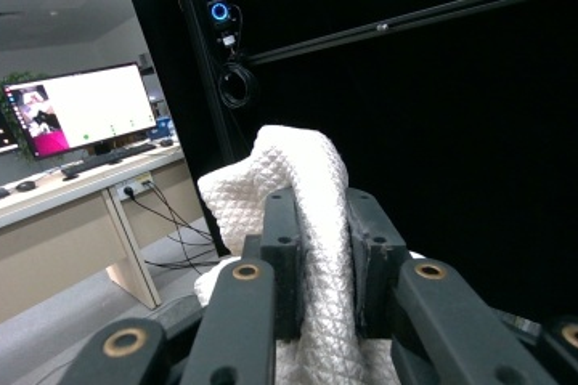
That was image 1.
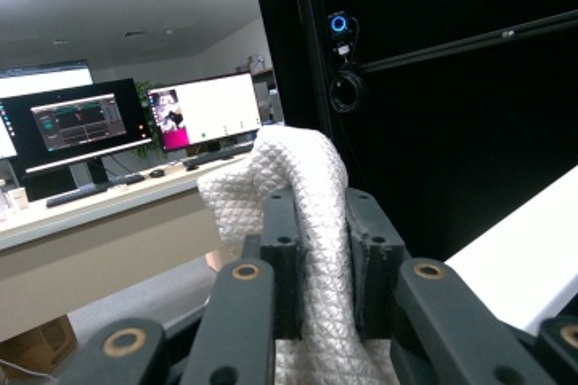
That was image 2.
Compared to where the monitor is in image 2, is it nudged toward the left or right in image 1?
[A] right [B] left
[B] left

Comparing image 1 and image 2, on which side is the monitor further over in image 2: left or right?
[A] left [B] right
[B] right

